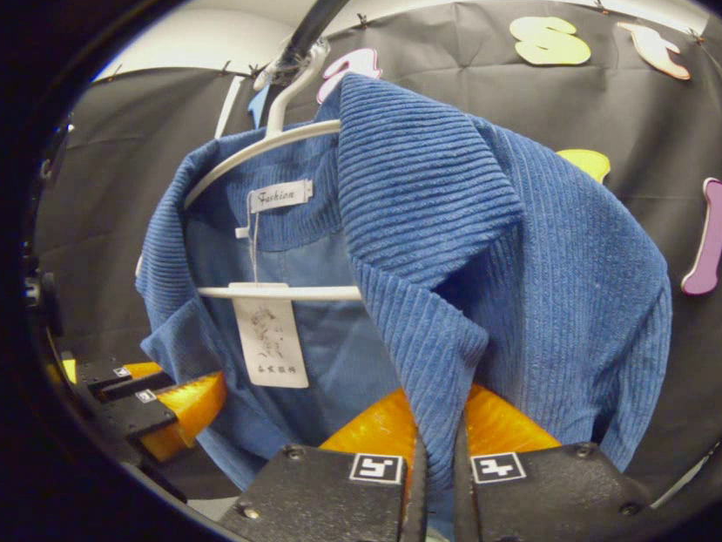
In this image, which is closer: the spot at (234,356) or the spot at (510,174)? Answer: The spot at (510,174).
Find which of the spot at (372,71) and the blue corduroy jacket at (523,254) lies farther from the camera. Answer: The spot at (372,71).
Estimate the camera's range to the spot at (430,260). Answer: Approximately 9.0 centimetres.
